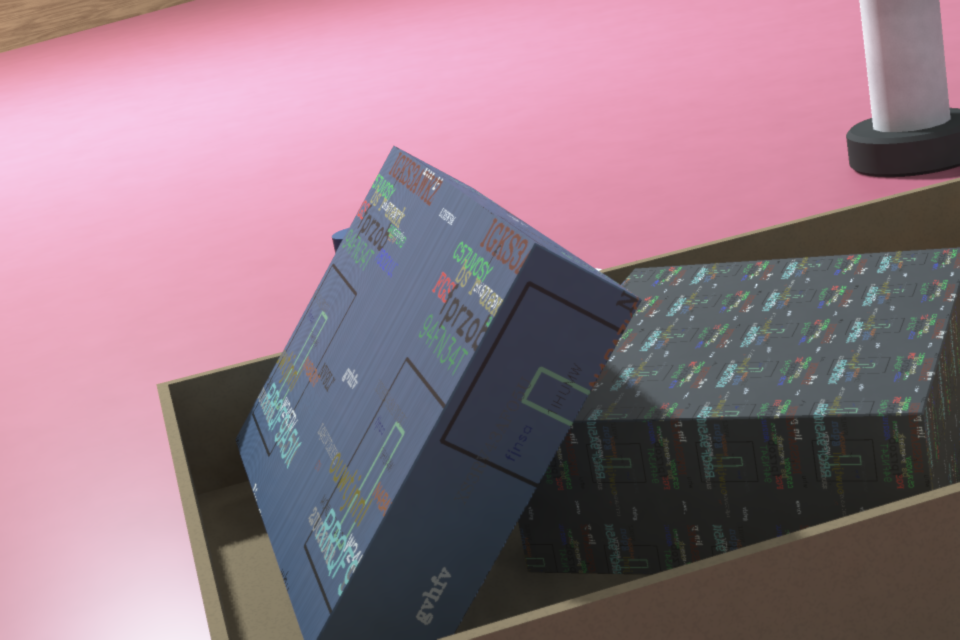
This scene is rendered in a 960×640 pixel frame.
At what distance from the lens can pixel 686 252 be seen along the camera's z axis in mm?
972

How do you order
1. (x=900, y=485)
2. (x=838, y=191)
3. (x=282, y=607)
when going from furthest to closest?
1. (x=838, y=191)
2. (x=282, y=607)
3. (x=900, y=485)

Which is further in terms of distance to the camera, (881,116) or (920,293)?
(881,116)

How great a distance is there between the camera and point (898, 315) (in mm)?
768

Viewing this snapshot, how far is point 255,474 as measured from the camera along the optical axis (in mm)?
834

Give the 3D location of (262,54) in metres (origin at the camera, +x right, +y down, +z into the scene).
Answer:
(-0.441, -0.538, 3.122)

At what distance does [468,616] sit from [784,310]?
0.234 metres

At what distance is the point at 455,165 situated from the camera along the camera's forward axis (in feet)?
5.660

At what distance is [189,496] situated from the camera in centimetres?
73.4

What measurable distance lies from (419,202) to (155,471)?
30.8 centimetres

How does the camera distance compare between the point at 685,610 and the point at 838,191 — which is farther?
the point at 838,191

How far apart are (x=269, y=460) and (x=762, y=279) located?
11.43 inches

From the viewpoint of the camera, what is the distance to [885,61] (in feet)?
4.345

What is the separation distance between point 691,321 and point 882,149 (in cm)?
58.2

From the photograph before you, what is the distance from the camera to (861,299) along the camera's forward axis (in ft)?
2.625

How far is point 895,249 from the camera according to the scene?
1010 millimetres

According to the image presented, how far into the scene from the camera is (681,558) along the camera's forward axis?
0.718 metres

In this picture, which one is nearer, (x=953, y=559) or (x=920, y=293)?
(x=953, y=559)

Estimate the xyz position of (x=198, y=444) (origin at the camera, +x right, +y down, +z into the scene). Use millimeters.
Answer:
(-168, 74, 921)

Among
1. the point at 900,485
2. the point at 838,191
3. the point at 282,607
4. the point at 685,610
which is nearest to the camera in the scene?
the point at 685,610

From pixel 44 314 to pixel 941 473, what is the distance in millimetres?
957

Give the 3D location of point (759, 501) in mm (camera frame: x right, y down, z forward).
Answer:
(126, 82, 693)

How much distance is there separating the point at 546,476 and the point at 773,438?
0.112 meters
